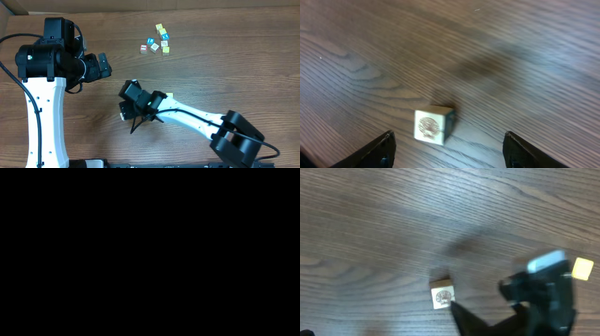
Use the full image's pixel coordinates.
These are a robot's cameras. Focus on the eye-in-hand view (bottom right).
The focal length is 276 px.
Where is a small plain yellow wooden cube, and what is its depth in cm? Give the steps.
Pixel: (581, 269)
Endpoints: (579, 279), (586, 258)
Span in the image = sqrt((586 - 579)^2 + (279 - 258)^2) = 22 px
True span ≈ 3.2 cm
Depth = focal length * true span / span in the image = 276 * 3.2 / 22 = 40.1 cm
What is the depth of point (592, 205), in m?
0.416
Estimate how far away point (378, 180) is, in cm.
35.3
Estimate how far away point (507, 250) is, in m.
0.404
